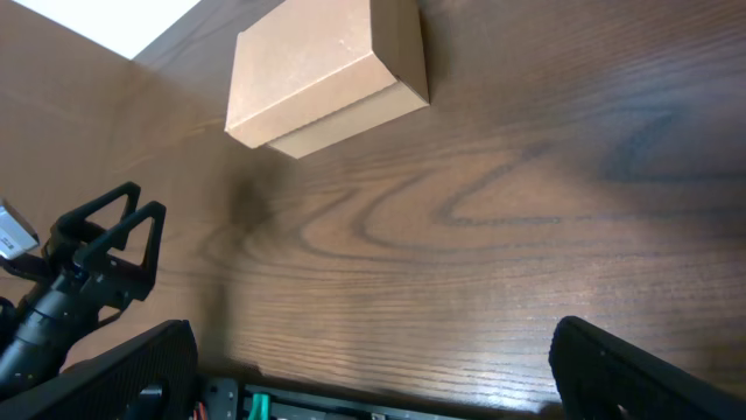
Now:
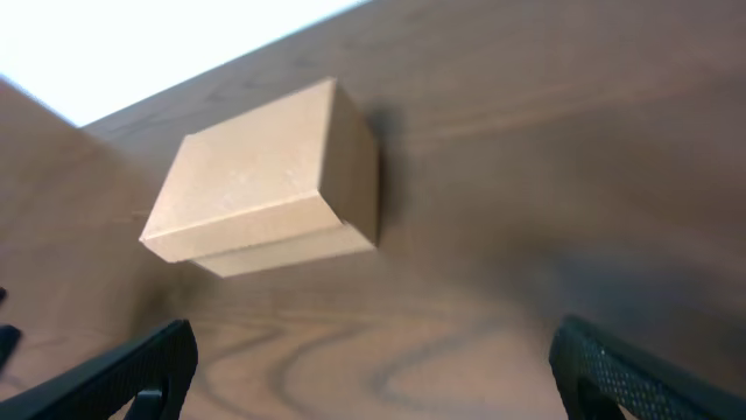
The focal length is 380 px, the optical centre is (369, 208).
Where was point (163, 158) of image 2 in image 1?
[215, 68]
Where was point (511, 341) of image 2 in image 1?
[559, 158]
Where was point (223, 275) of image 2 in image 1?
[296, 157]
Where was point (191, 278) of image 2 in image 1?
[270, 165]
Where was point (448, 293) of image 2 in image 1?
[499, 130]
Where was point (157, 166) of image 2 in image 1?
[212, 77]
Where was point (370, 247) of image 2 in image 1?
[423, 105]
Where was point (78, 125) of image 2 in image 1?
[129, 57]
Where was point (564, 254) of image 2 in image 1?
[609, 73]
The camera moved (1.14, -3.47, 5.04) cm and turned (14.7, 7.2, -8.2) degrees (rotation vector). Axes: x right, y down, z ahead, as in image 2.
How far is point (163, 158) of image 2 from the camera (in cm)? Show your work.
Match in image 1: (215, 68)
Lens distortion: small
Corrected for the turn = (215, 68) rotated by (-14.7, -7.2, 8.2) degrees = (184, 143)
Disparity in x = 184 - 163 = 21 px
Pixels from centre = 184 - 369 = -185 px
Depth = (focal length * move right - pixels from centre * move ahead) / disparity = (380 * 1.14 - (-185) * 5.04) / 21 = (433.2 - (-932.4)) / 21 = 1365.6 / 21 = 65.0 cm
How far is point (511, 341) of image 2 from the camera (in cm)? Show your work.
Match in image 1: (559, 158)
Lens distortion: small
Corrected for the turn = (559, 158) rotated by (-14.7, -7.2, 8.2) degrees = (502, 279)
Disparity in y = 279 - 341 = -62 px
Pixels from centre = 279 - 208 = 71 px
Depth = (focal length * move down - pixels from centre * move ahead) / disparity = (380 * (-3.47) - 71 * 5.04) / (-62) = (-1318.6 - 357.84) / (-62) = -1676.44 / (-62) = 27.0 cm
